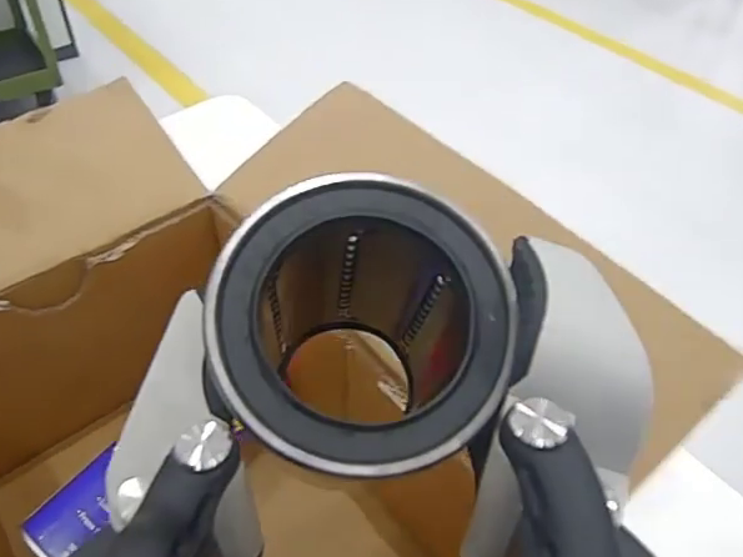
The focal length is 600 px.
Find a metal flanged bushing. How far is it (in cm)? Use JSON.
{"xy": [376, 259], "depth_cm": 11.7}
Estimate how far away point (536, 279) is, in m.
0.106
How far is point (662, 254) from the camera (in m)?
1.509
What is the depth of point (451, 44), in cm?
216.9
